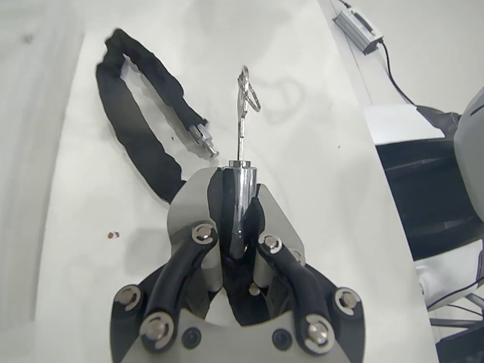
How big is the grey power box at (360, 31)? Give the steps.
Real size ≈ 28.4 cm
Edges: (341, 11), (376, 48)
Size in the image = √((376 - 341)² + (48 - 11)²) = 51 px
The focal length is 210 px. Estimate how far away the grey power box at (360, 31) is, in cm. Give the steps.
Depth = focal length · real size / size in the image = 210 · 28.4 / 51 = 116.9 cm
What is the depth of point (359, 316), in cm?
6.6
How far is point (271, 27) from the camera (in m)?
0.28
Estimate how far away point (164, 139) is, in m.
0.21
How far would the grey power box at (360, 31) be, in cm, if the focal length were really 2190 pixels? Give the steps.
Depth = focal length · real size / size in the image = 2190 · 28.4 / 51 = 1219.5 cm
